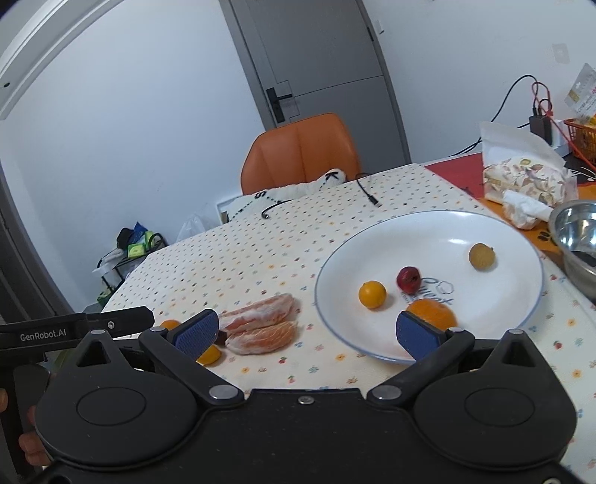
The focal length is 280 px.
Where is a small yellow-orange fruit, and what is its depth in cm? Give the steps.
Position in the image: (372, 293)
Edge pixels: (361, 286), (384, 303)
Size in the image = √((384 − 361)² + (303 − 286)²) = 29 px
Physical size ≈ 2.6 cm
Distance from the camera = focal length × physical size / size in the image = 280 × 2.6 / 29 = 25.1 cm
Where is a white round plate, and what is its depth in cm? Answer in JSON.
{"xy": [502, 238], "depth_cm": 22.6}
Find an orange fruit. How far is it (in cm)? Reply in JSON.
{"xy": [434, 312], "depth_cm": 17.5}
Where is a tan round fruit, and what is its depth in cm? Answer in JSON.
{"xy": [482, 256], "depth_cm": 22.6}
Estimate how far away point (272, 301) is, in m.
0.28
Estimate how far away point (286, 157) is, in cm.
103.1
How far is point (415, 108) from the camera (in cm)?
139.6
